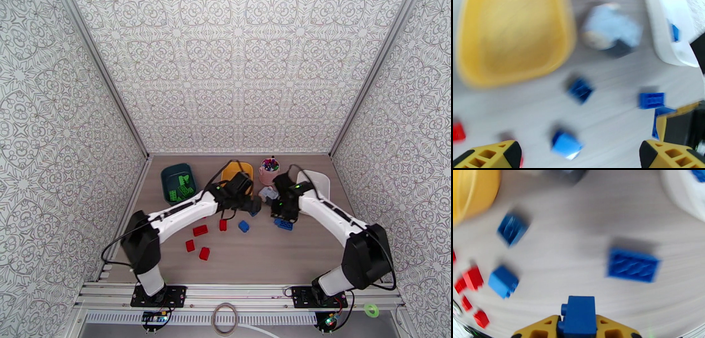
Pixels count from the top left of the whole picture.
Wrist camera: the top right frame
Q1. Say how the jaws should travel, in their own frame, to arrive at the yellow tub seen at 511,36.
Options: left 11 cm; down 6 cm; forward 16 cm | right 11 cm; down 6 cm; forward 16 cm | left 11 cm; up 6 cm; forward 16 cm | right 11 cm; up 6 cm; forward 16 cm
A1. left 11 cm; up 6 cm; forward 16 cm

